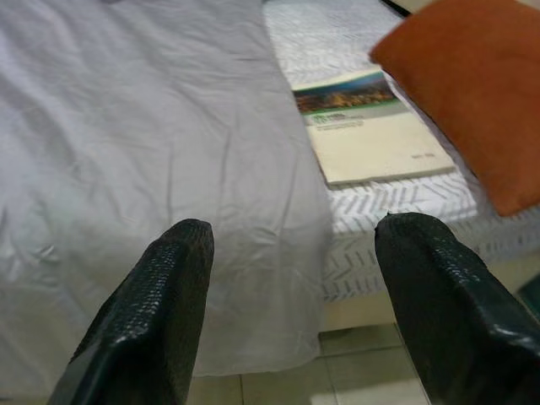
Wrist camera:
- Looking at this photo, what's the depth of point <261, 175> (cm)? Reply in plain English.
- Looks like 49.3 cm.
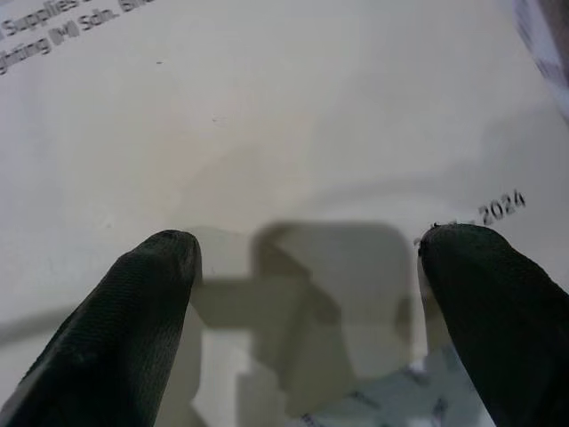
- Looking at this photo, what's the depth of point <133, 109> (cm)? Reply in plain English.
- Looks like 11.0 cm.
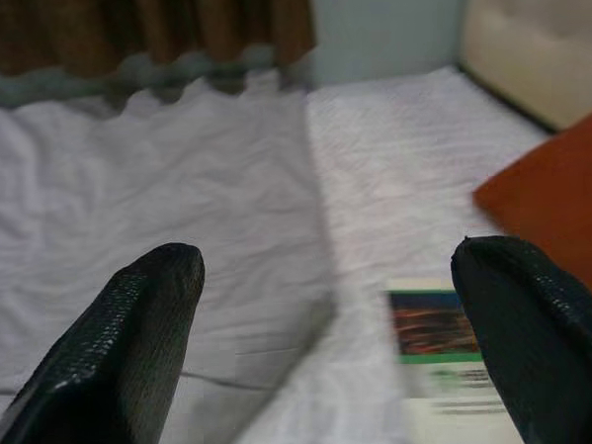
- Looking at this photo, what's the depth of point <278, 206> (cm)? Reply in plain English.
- Looks like 60.2 cm.
